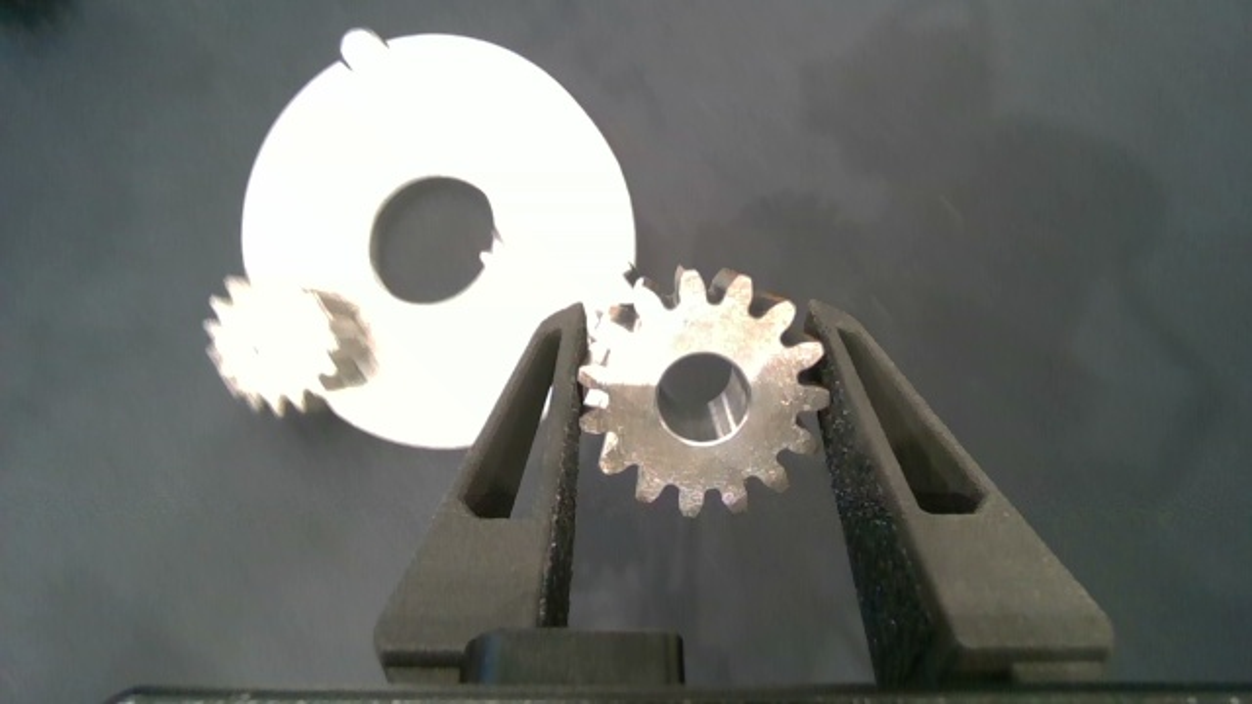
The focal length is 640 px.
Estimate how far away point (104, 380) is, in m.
0.24
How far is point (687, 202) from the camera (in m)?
0.22
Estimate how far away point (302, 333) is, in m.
0.20
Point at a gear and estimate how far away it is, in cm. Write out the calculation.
Pixel: (697, 446)
Endpoints: (699, 273), (708, 488)
Apparent span = sqrt((708 - 699)**2 + (488 - 273)**2) = 215 px
Actual span ~ 3.6 cm
Depth = focal length * actual span / apparent span = 640 * 3.6 / 215 = 10.7 cm
